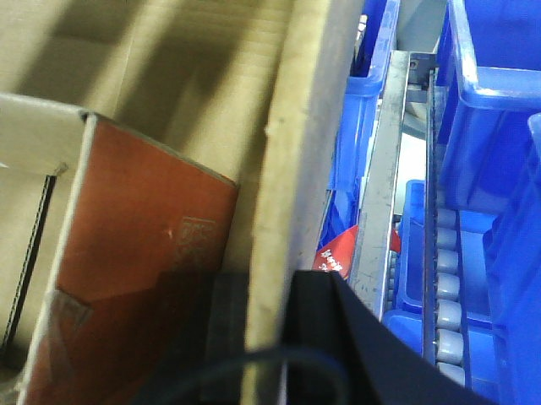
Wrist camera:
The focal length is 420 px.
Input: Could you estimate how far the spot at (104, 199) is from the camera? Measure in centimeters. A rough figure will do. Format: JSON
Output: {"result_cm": 12}
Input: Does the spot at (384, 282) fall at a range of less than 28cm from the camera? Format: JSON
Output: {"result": false}
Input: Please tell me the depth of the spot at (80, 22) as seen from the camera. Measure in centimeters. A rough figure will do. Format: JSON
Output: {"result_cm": 31}
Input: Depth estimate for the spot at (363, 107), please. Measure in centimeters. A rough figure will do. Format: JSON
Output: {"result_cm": 50}
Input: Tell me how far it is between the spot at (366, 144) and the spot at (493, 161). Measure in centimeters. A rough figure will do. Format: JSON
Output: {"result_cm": 18}
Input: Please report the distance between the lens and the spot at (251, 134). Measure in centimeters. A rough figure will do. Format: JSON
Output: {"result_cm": 28}
